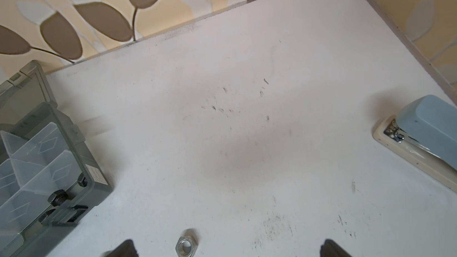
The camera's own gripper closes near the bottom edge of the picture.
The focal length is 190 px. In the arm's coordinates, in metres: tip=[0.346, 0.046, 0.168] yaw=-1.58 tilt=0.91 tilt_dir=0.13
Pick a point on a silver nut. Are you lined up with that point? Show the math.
Silver nut: at (186, 246)
Going straight down, the gripper lands at: (249, 244)
Gap right in the image ≈ -0.084 m
Gap up in the image ≈ -0.004 m
Image right, in the arm's axes = (cos(yaw), sin(yaw)) = (cos(-1.58), sin(-1.58)) = (-0.009, -1.000)
Image up, in the arm's axes = (-sin(yaw), cos(yaw)) = (1.000, -0.009)
Move = gap right * image right + gap up * image up = -0.084 * (-0.009, -1.000) + (-0.004) * (1.000, -0.009) = (-0.003, 0.084) m
Target = tip + move = (0.346, 0.046) + (-0.003, 0.084) = (0.343, 0.130) m
Length of the move = sqrt((-0.003)^2 + 0.084^2) = 0.084 m
Lined up (within 0.02 m)? 0.084 >= 0.02, so no
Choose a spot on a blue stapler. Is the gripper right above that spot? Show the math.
Blue stapler: at (431, 134)
Going straight down, the gripper lands at: (249, 244)
Gap right in the image ≈ 0.195 m
Gap up in the image ≈ 0.099 m
Image right, in the arm's axes = (cos(yaw), sin(yaw)) = (cos(-1.58), sin(-1.58)) = (-0.009, -1.000)
Image up, in the arm's axes = (-sin(yaw), cos(yaw)) = (1.000, -0.009)
Move = gap right * image right + gap up * image up = 0.195 * (-0.009, -1.000) + 0.099 * (1.000, -0.009) = (0.097, -0.196) m
Target = tip + move = (0.346, 0.046) + (0.097, -0.196) = (0.443, -0.150) m
Length of the move = sqrt(0.097^2 + (-0.196)^2) = 0.219 m
Lined up (within 0.02 m)? 0.219 >= 0.02, so no
